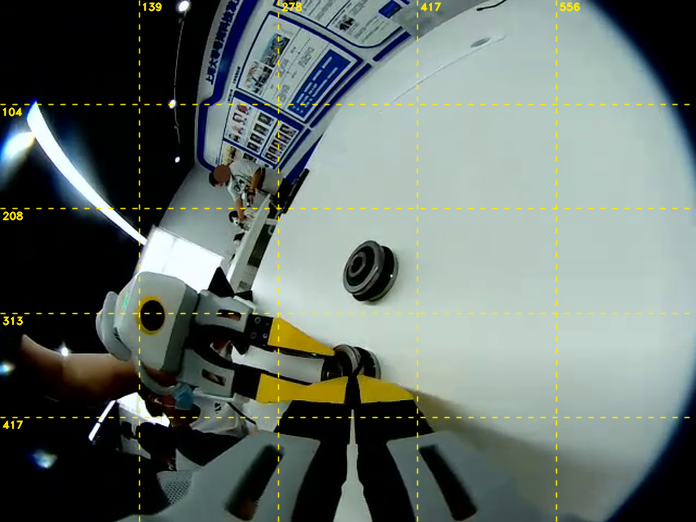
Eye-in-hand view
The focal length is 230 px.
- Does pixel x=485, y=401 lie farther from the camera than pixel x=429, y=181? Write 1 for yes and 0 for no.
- 0
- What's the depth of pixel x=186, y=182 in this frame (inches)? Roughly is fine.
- Looks like 141 inches.
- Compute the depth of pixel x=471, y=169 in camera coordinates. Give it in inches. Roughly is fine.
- Somewhere near 5 inches.
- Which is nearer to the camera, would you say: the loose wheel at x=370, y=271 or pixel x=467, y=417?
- Pixel x=467, y=417 is closer.
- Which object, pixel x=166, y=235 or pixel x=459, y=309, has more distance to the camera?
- Pixel x=166, y=235 is further away.
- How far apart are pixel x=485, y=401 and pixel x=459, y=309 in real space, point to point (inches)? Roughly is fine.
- About 2 inches.
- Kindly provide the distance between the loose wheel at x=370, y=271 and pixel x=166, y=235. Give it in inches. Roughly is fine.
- About 193 inches, straight-line.
